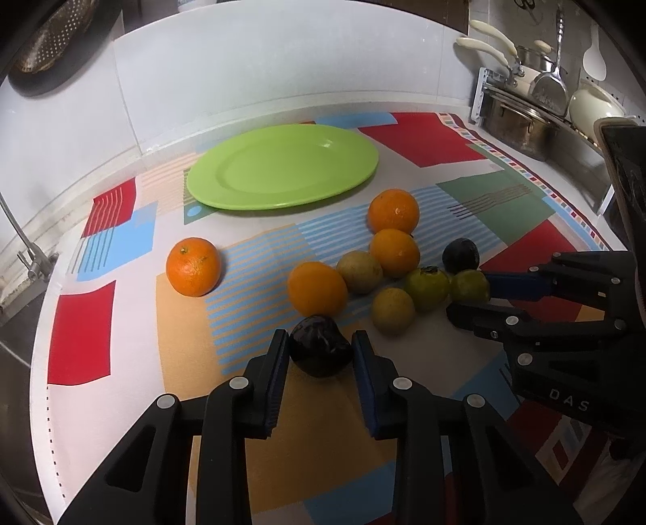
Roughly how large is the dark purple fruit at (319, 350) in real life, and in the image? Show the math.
True span ≈ 2.9 cm
Edges: (300, 321), (335, 374)
Span in the image = √((335 - 300)² + (374 - 321)²) = 64 px
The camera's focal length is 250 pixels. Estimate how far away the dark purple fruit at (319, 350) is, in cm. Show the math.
Depth = focal length × true span / span in the image = 250 × 2.9 / 64 = 11.3 cm
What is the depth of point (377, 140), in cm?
31.5
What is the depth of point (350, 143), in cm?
26.9
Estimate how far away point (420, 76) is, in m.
0.343
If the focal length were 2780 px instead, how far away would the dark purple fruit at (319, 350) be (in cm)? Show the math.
Depth = focal length × true span / span in the image = 2780 × 2.9 / 64 = 126.0 cm
